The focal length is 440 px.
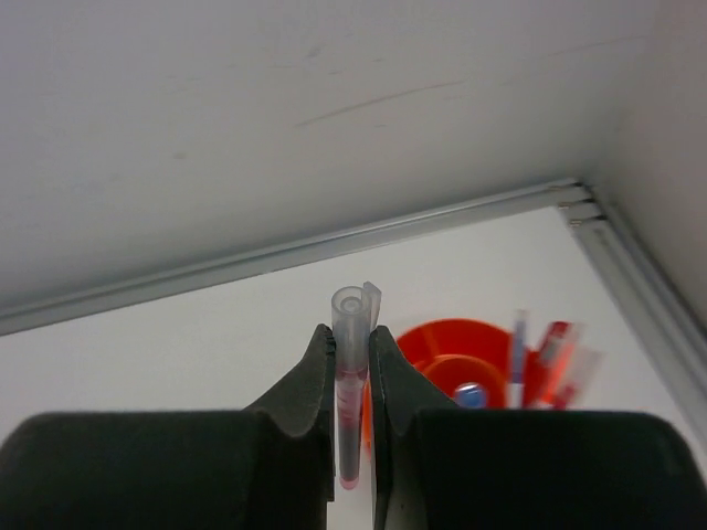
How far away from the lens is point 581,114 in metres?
0.504

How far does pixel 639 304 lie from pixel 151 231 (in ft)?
1.848

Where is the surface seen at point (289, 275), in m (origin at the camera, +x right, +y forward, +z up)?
(-0.082, 0.521, -0.009)

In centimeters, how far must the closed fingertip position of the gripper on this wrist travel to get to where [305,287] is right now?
36.3

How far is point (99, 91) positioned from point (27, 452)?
18.04 inches

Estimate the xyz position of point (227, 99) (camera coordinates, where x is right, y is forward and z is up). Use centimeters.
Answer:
(-12.9, 42.4, 16.5)

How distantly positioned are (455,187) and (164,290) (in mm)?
394

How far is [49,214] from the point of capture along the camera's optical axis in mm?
491

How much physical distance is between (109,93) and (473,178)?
0.409 meters

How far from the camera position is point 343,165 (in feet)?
1.654

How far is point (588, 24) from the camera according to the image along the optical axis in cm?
42.4

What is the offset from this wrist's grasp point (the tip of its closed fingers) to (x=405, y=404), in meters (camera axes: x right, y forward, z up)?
(0.011, -0.068, -0.002)

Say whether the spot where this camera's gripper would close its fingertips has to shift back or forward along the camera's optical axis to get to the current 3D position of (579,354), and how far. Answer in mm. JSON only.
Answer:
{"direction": "forward", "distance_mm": 139}

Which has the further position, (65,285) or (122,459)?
(65,285)

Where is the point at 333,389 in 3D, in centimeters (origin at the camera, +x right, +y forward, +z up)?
(-0.5, 9.1, -2.5)

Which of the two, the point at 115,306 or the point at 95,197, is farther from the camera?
the point at 115,306

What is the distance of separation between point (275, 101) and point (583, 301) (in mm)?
376

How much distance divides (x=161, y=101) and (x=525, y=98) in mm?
379

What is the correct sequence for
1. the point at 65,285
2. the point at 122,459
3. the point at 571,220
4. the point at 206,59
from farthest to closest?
the point at 65,285 → the point at 571,220 → the point at 206,59 → the point at 122,459

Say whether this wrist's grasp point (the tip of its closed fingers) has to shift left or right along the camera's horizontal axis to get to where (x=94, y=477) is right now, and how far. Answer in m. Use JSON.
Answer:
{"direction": "left", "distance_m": 0.017}

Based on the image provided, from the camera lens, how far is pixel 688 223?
1.481 ft

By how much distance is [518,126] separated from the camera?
19.78 inches

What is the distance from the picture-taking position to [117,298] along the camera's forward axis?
1.816 feet

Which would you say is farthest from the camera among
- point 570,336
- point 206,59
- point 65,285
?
point 65,285

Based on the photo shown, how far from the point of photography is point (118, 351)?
0.492 m

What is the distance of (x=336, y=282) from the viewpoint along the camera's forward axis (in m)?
0.505
